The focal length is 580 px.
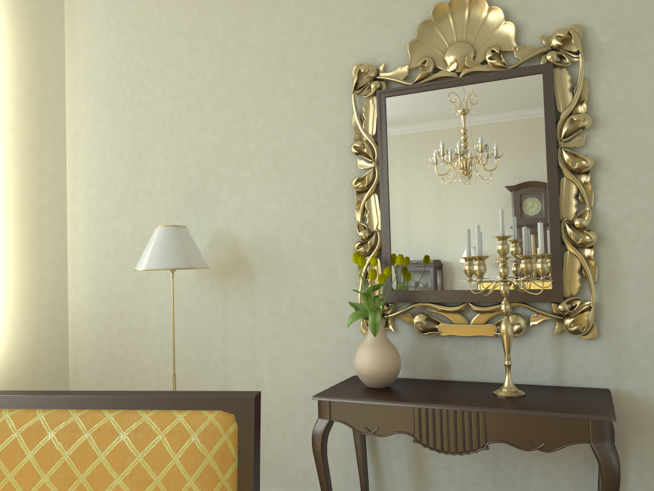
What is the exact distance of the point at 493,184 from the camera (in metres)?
2.62

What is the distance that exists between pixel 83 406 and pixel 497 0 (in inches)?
98.1

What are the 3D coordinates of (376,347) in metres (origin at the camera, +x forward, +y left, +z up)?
(2.52, -0.21, -0.45)

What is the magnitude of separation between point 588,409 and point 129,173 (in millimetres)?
2822

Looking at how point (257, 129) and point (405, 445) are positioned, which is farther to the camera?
point (257, 129)

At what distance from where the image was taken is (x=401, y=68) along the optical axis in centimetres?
283

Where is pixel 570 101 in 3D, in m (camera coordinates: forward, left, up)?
(2.51, -1.06, 0.63)

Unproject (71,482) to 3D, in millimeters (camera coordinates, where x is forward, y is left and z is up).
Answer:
(1006, 443, -412)

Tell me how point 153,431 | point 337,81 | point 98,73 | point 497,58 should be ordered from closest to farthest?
point 153,431, point 497,58, point 337,81, point 98,73

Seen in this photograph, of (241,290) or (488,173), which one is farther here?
(241,290)

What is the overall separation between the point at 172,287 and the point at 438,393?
1466 mm

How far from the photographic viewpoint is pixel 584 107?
2.49 m

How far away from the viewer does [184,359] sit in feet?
11.0

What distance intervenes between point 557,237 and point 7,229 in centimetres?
323

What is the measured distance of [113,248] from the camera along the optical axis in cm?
361

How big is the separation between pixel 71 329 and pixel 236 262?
52.1 inches

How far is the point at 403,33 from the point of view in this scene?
2.86 metres

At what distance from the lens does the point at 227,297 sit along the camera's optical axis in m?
3.25

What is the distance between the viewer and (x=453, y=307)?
2.69 metres

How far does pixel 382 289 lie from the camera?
9.32ft

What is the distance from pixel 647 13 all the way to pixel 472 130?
0.84 m

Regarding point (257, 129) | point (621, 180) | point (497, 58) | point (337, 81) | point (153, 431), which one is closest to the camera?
point (153, 431)

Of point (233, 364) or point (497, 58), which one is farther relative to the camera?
point (233, 364)
